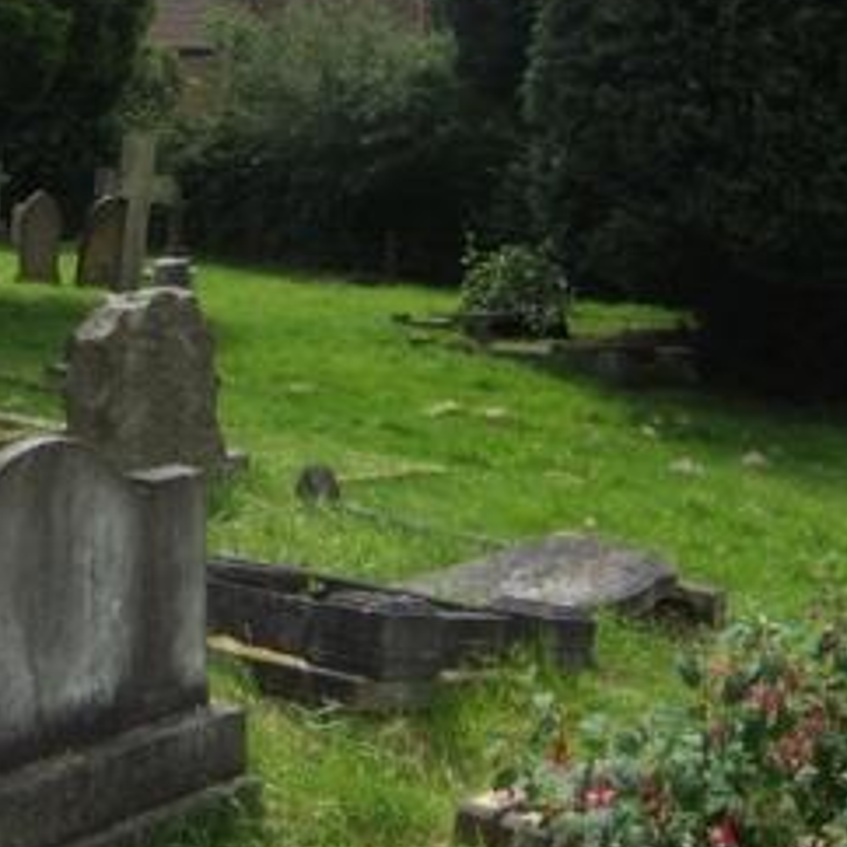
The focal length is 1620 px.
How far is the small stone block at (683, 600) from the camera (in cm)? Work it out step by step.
Opposite edges: (650, 605), (726, 605)
Physical span ≈ 33.1 cm
Span in pixels = 726 − 650 = 76 px
Distance = focal length × physical span / span in pixels = 1620 × 33.1 / 76 = 705.6 cm
